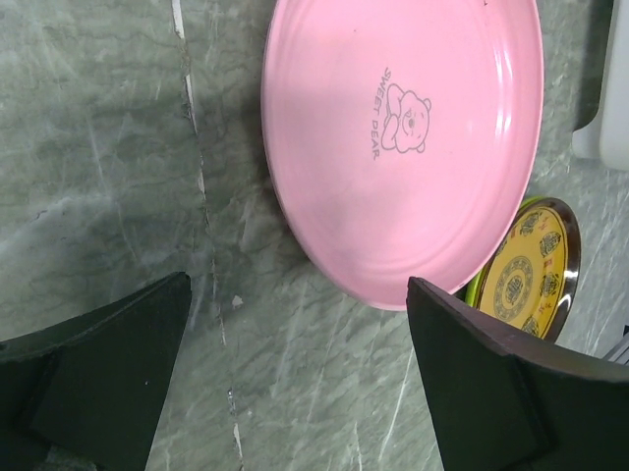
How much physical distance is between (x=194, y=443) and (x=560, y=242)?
320mm

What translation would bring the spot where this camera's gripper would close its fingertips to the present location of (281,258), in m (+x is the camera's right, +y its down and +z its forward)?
(-0.009, -0.008, 0.035)

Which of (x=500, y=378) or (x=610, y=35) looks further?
(x=610, y=35)

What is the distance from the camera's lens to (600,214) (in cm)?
41.3

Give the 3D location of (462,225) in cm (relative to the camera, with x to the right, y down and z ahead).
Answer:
(9.5, -0.8, 24.5)

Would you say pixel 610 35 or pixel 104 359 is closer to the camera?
pixel 104 359

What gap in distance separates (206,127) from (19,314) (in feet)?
0.31

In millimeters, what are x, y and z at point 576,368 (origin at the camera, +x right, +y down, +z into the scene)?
(44, 22, 64)

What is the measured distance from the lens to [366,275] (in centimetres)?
20.5

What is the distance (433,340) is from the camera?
0.12m

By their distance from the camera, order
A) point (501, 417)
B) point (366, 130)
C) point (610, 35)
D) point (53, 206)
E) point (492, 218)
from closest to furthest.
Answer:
point (501, 417) → point (53, 206) → point (366, 130) → point (492, 218) → point (610, 35)

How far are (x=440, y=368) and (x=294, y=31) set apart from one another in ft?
0.45

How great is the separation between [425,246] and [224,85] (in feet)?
0.48

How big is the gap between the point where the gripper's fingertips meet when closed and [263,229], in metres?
0.04

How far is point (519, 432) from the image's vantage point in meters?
0.07

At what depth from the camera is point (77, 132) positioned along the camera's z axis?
0.13 m

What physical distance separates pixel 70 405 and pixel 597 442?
92 mm

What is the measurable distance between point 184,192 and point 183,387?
8.5cm

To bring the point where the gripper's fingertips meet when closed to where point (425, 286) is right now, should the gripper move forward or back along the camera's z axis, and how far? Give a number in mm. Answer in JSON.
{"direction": "back", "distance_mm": 20}

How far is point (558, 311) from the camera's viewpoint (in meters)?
0.34

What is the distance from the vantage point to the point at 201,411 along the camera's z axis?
17.6 centimetres

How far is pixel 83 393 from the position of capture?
0.266ft

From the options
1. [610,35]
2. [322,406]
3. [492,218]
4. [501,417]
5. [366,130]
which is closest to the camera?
[501,417]

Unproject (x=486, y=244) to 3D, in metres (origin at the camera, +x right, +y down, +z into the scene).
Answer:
(0.109, 0.004, 0.241)

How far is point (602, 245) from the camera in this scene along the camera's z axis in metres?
0.44

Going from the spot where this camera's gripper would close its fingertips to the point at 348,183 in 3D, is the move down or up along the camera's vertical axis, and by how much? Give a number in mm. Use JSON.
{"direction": "up", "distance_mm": 45}

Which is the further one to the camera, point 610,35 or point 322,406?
point 610,35
